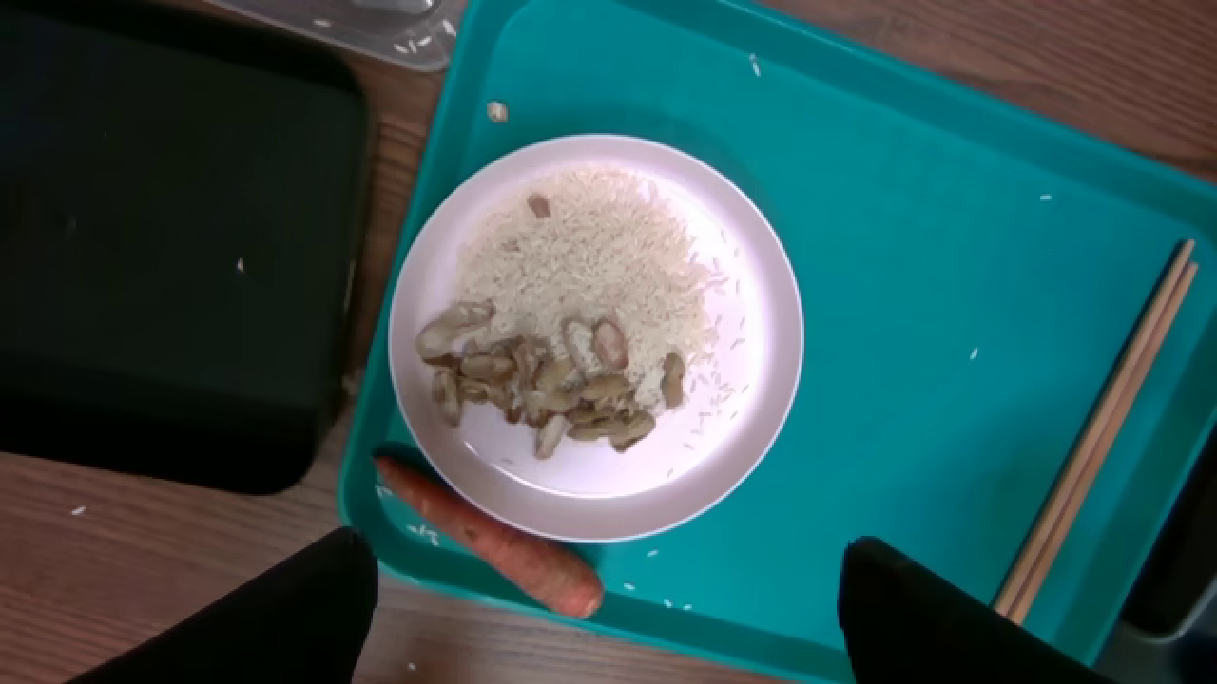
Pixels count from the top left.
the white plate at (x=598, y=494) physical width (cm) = 18.7
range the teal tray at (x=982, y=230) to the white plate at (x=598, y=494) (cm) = 23.0
